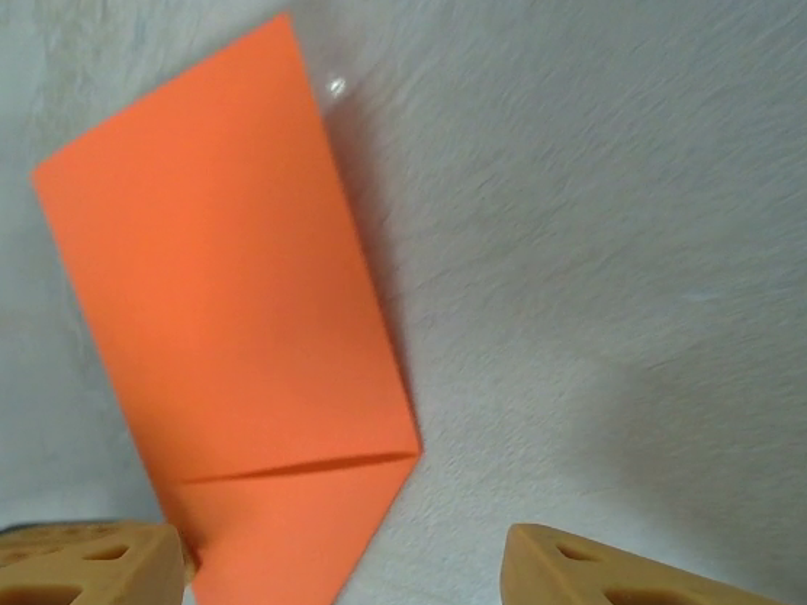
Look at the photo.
Operator: sideways offset the paper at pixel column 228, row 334 vs gripper
Answer in m.
Robot: 0.030 left
Operator: Along the line the hand is pointing, how far ahead of the fingertips does the paper lie? Answer in m. Digits only.
Robot: 0.066
